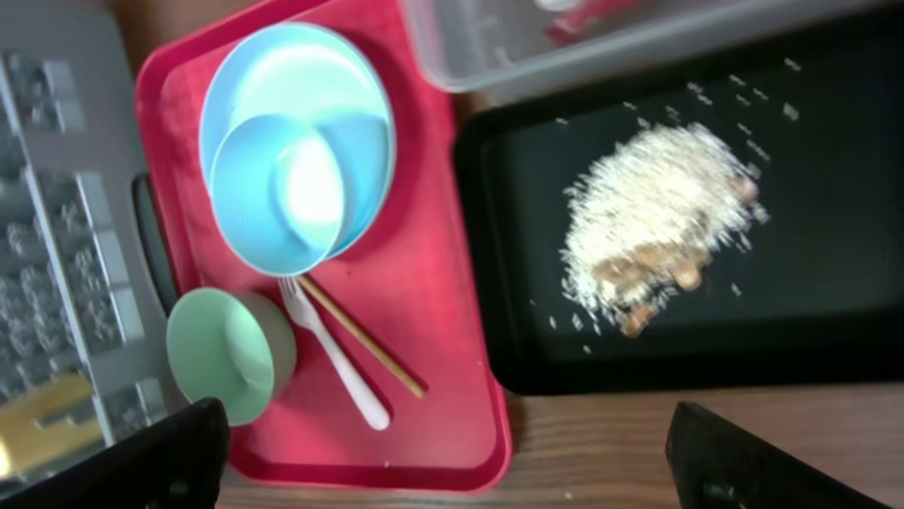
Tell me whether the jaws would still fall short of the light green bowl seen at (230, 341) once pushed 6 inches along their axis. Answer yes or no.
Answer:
yes
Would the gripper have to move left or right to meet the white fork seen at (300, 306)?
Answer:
left
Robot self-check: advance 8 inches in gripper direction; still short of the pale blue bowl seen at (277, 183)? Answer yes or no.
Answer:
yes
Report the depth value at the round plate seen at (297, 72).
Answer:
14.2 inches
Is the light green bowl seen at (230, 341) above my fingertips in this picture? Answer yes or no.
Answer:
yes
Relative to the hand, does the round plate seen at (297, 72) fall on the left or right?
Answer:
left
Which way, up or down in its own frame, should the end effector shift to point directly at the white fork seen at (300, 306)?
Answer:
down
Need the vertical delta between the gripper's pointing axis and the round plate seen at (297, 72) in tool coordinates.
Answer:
2.0 inches up
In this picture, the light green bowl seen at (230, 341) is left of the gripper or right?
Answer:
left
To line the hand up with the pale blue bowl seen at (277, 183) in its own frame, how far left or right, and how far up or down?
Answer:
5.8 inches left, then 1.4 inches down
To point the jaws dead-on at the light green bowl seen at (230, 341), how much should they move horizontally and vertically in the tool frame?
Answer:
8.2 inches left, then 7.3 inches down
